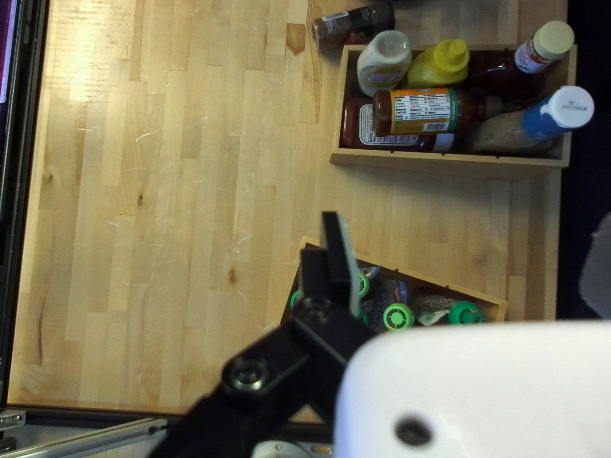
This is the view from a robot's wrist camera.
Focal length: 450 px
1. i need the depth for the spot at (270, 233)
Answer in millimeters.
The depth is 638 mm.
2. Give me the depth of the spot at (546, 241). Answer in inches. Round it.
Close to 26 in.
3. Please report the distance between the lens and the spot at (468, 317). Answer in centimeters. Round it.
About 47 cm.
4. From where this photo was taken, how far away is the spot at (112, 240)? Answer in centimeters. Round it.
63 cm.
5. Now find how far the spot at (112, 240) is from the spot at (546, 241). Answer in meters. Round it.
approx 0.62 m
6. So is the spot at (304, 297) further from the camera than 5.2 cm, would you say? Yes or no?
yes
